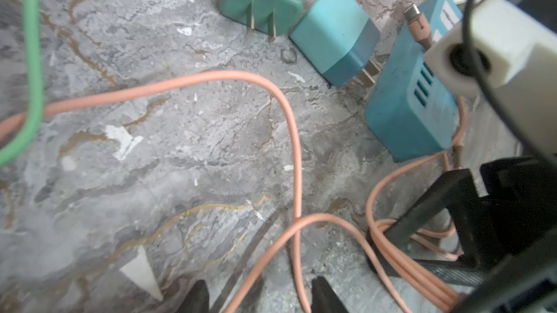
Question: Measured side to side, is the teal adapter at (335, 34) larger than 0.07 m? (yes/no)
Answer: No

